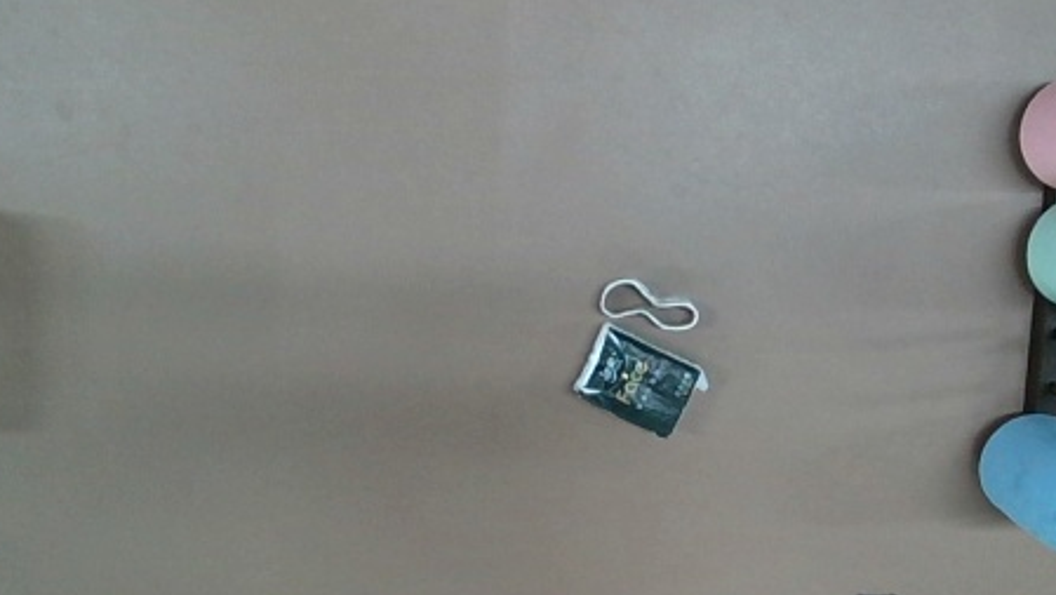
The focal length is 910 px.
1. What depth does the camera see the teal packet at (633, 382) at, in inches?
~24.8 in
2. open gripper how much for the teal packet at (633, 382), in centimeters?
~7.3 cm
